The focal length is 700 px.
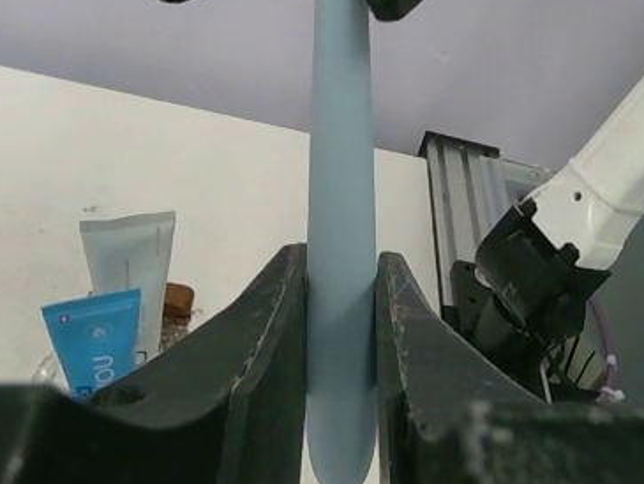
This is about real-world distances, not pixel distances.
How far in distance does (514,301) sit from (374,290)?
406 millimetres

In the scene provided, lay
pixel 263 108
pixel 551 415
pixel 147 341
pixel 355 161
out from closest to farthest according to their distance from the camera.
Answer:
1. pixel 551 415
2. pixel 355 161
3. pixel 147 341
4. pixel 263 108

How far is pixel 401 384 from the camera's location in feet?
0.26

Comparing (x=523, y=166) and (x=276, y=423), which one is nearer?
(x=276, y=423)

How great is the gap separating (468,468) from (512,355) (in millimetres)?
551

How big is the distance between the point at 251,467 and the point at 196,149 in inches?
25.59

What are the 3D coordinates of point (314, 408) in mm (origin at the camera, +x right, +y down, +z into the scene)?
(-1, 30, 129)

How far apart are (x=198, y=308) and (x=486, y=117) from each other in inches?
16.22

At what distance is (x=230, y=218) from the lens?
64.4 centimetres

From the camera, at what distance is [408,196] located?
0.73m

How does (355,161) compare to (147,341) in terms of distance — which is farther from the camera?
(147,341)

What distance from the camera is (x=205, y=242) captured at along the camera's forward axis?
0.62 m

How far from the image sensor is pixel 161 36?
2.411ft

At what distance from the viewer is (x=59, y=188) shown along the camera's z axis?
622 millimetres

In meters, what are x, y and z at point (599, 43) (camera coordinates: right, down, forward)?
(0.298, -0.213, 0.713)

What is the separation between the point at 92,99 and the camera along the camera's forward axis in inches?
28.39

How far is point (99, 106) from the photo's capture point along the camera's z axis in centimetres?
71.4

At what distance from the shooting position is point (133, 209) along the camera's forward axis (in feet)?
2.05

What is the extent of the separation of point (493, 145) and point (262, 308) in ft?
2.45

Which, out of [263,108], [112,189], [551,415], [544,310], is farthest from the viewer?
[263,108]

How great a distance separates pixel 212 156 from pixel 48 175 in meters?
0.15

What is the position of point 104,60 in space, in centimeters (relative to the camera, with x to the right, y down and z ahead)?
(-23.7, -19.8, 75.9)

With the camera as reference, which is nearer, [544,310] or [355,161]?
[355,161]
